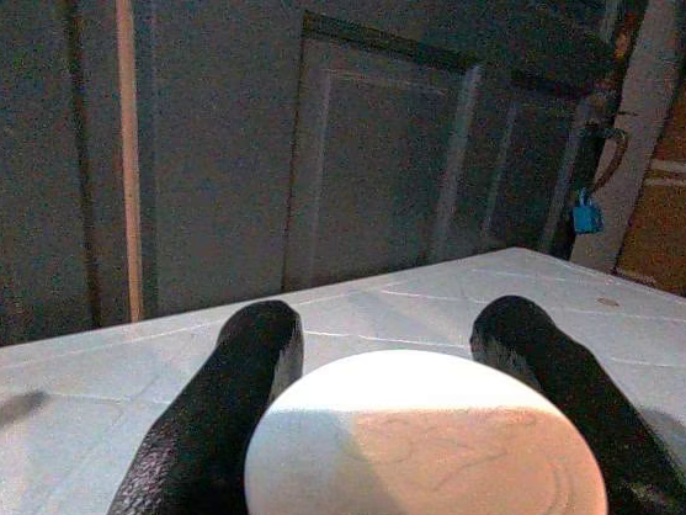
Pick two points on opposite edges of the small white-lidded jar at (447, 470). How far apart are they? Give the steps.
True span ~ 4.1 cm
Endpoints: (245, 470), (600, 470)
Span in pixels = 600 - 245 = 355 px
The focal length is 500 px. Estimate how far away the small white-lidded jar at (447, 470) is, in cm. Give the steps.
Distance from the camera = focal length * true span / span in pixels = 500 * 4.1 / 355 = 5.8 cm
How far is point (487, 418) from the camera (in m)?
0.06
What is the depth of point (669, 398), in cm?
37.4
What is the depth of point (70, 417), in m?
0.26
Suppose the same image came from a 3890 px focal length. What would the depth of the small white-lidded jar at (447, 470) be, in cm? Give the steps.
Distance from the camera = focal length * true span / span in pixels = 3890 * 4.1 / 355 = 44.9 cm
